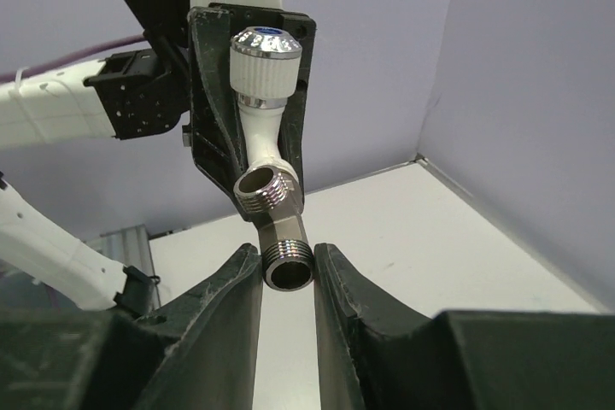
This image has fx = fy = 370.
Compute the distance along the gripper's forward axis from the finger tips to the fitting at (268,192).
0.017 m
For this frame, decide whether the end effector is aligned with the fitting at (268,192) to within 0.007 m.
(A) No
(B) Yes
(A) No
